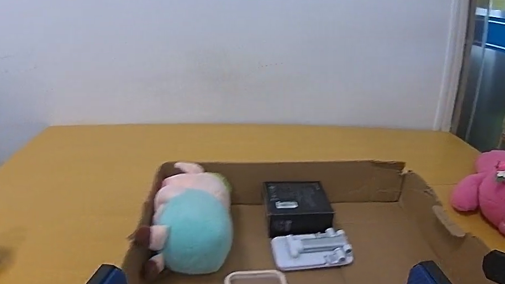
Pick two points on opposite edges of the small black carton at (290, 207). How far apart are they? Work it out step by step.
Physical span ~ 9.9 cm
Endpoints: (266, 210), (329, 203)
Span in pixels = sqrt((329 - 266)**2 + (210 - 203)**2) = 63 px
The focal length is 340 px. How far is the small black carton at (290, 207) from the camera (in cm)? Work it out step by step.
Distance from the camera = focal length * physical span / span in pixels = 340 * 9.9 / 63 = 53.4 cm
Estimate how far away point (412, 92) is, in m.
1.040
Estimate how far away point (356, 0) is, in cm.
88.7
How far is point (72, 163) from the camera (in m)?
0.692
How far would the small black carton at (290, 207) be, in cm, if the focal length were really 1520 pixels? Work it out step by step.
Distance from the camera = focal length * physical span / span in pixels = 1520 * 9.9 / 63 = 238.9 cm
